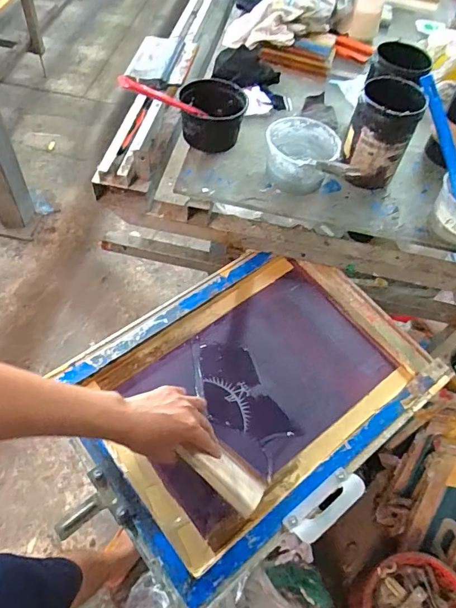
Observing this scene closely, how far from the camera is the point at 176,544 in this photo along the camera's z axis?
0.608m

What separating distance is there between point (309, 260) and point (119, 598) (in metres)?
0.975

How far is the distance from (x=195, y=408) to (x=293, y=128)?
517 millimetres

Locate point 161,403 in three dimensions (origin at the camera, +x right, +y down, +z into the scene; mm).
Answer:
(-82, 123, 552)

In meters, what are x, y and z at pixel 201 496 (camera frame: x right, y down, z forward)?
(-0.038, 0.277, 0.638)

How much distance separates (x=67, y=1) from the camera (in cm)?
233.6

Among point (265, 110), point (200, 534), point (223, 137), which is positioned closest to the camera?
point (200, 534)

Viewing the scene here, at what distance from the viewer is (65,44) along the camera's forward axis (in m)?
2.181

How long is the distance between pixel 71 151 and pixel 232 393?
160.4cm

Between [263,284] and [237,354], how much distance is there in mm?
151

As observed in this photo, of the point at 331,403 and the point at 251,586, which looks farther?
the point at 251,586

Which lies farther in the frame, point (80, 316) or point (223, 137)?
point (80, 316)

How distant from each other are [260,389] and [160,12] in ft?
7.949

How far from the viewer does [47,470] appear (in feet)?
4.138

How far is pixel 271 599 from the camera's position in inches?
40.35

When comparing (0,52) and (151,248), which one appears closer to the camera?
(151,248)

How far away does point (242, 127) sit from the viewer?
2.855 ft

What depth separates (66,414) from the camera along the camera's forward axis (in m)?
0.437

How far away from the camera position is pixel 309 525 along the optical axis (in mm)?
587

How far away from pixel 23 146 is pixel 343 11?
142.4 cm

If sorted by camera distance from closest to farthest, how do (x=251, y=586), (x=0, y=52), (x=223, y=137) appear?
(x=223, y=137)
(x=251, y=586)
(x=0, y=52)

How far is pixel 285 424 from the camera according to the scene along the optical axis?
70.1cm

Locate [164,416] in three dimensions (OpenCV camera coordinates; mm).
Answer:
(-76, 134, 530)
